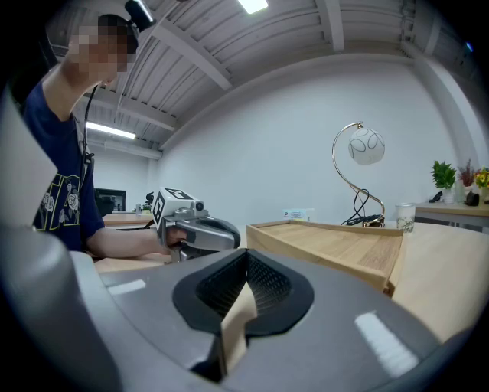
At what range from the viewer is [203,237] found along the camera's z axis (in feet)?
0.530

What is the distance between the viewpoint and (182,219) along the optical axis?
191 millimetres

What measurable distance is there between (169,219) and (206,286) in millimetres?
162

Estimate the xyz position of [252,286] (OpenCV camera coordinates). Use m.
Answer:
(0.008, 0.084, 0.092)

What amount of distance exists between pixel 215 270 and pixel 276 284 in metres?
0.041

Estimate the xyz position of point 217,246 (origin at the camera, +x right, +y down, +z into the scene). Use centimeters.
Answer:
(-4.0, 7.3, 15.7)

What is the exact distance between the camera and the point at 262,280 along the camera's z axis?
0.079 m

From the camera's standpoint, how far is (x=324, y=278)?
53 mm

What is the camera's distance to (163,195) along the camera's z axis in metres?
0.202

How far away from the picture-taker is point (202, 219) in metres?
0.216

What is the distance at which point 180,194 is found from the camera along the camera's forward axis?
0.239 m

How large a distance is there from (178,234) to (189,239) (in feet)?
0.102

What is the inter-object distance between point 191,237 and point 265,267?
136 millimetres

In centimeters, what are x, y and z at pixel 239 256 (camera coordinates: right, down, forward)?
(-0.4, 5.3, 9.5)

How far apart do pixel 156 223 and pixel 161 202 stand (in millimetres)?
45

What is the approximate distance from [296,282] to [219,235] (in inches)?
4.81

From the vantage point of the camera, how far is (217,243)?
0.157 metres

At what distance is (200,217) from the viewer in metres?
0.229
